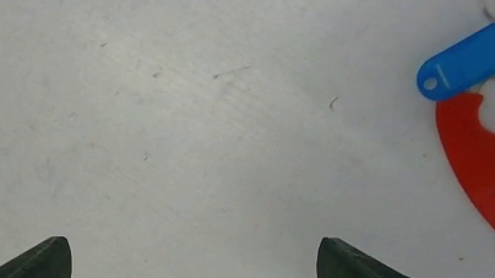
> Sliding the blue-headed key near [478, 56] straight sideways out of the frame, which way is the shorter trip, left or right?
right
> In the camera view, which side of the blue-headed key near [478, 56], right or left, faces away from the gripper?
right
